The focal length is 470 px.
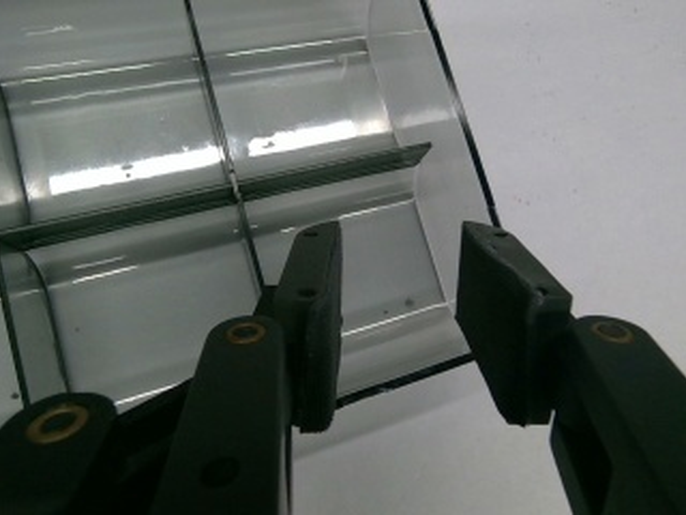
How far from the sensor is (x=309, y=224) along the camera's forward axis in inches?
6.19

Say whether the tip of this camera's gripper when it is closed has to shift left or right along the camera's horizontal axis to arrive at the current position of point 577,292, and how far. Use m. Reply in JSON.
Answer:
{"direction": "right", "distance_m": 0.074}

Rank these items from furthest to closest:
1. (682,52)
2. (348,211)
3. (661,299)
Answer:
(682,52) → (661,299) → (348,211)

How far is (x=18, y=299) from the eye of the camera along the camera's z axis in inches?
4.76

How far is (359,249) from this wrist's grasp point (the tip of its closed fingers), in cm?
4.9

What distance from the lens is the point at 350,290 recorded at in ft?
0.511

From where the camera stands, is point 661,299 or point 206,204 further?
point 661,299

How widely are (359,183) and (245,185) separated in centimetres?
3.9

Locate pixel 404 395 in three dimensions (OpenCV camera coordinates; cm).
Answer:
(2.1, 4.6, 15.4)

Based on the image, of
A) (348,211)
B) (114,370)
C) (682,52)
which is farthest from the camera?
(682,52)

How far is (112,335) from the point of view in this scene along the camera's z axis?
0.141 meters

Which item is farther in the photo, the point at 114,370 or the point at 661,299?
the point at 661,299

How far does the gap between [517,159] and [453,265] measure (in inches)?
2.26

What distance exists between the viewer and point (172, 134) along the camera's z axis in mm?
153

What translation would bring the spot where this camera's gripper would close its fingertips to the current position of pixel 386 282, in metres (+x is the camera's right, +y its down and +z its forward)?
(-0.001, 0.006, 0.048)

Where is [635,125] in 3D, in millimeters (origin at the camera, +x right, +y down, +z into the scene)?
(125, -57, 191)

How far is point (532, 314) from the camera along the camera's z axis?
7.2cm

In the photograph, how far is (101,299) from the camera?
5.57 inches

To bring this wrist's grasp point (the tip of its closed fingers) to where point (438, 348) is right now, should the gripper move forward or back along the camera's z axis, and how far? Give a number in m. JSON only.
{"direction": "forward", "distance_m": 0.048}

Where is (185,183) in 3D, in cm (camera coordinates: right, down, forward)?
(-5.0, -2.4, 15.1)

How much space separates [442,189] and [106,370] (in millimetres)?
114

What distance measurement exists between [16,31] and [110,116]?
3.7 centimetres

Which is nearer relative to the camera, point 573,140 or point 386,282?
point 386,282

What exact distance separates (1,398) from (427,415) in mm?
126

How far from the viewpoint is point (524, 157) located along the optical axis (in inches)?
7.00

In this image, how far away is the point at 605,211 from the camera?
181mm
